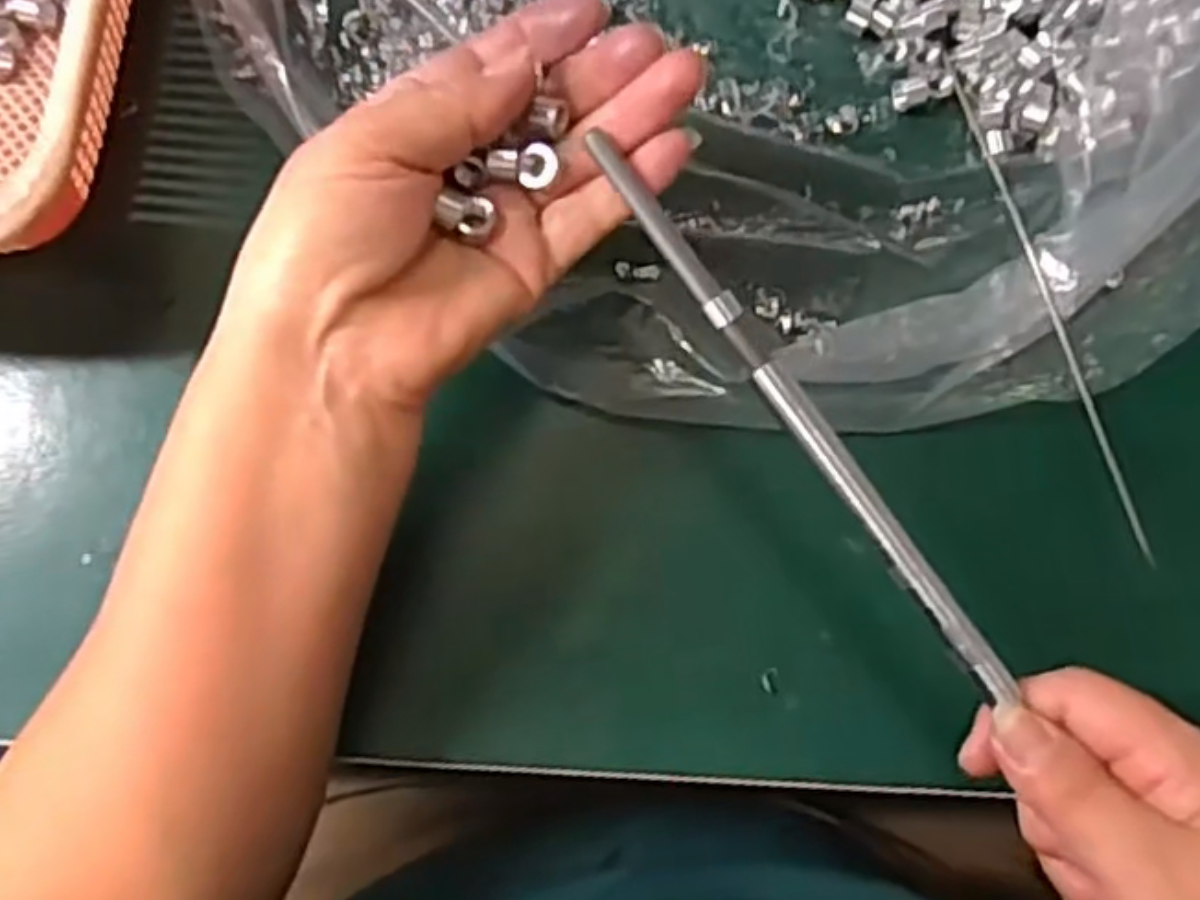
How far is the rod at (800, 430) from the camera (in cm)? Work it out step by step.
Edges: (590, 131), (1013, 707)
Physical size ≈ 21.7 cm
Size in pixels = √((1013 - 590)² + (707 - 131)²) = 715 px
Focal length ≈ 1090 px
Distance = focal length × physical size / size in pixels = 1090 × 21.7 / 715 = 33.1 cm
